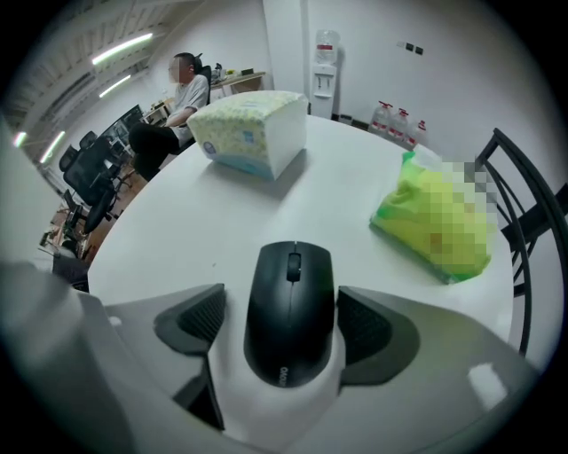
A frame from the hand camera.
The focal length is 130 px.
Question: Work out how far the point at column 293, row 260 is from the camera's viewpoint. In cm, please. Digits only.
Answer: 10.5

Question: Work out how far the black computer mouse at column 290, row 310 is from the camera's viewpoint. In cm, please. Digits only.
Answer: 8.6

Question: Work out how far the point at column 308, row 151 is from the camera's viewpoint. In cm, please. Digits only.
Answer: 19.1

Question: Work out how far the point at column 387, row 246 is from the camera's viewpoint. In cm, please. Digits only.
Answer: 11.4

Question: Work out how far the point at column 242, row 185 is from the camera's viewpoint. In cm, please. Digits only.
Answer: 16.7

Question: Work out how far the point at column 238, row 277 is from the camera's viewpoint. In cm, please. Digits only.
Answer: 11.4

